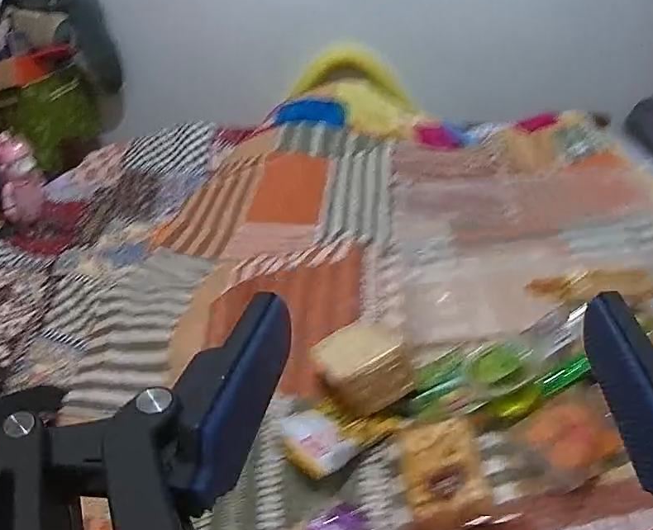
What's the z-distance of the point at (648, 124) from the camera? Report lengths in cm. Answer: 153.9 cm
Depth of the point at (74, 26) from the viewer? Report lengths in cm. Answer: 151.2 cm
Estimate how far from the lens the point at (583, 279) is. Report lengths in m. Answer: 0.331 m
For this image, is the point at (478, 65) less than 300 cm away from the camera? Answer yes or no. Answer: yes
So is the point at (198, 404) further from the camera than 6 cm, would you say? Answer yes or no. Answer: yes
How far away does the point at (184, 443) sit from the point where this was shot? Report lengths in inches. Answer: 3.1 in
